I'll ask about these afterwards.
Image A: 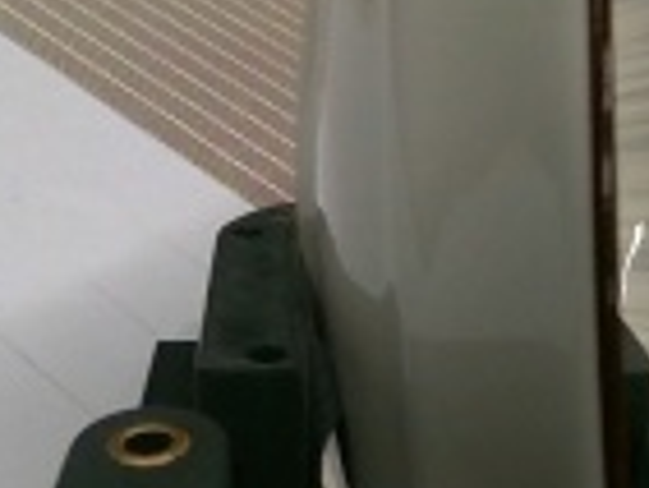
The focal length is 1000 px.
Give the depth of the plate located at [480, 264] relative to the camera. 6.8 cm
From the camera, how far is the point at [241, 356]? 8.2 cm
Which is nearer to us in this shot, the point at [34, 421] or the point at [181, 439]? the point at [181, 439]
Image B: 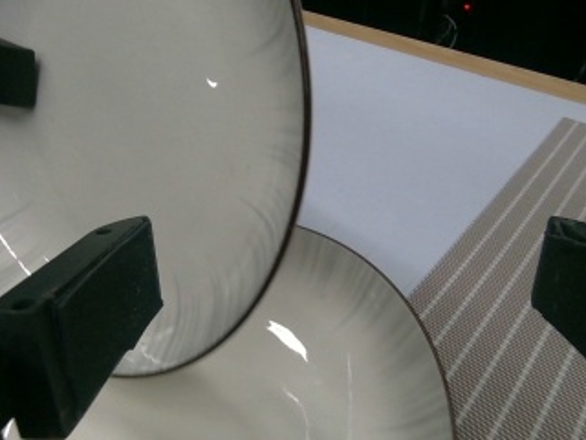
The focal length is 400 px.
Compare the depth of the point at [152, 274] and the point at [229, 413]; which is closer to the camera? the point at [152, 274]
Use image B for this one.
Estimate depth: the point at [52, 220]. 17.8 cm
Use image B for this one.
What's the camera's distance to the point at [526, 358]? 18.0 cm
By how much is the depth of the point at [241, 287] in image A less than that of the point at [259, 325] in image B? 9.9 cm
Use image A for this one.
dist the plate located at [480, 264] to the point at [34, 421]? 17.6 cm
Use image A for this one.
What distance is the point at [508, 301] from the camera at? 6.7 cm
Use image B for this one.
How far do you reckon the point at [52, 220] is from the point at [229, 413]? 11.3 cm
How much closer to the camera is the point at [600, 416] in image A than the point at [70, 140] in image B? 9.9 cm
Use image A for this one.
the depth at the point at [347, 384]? 8.6 cm
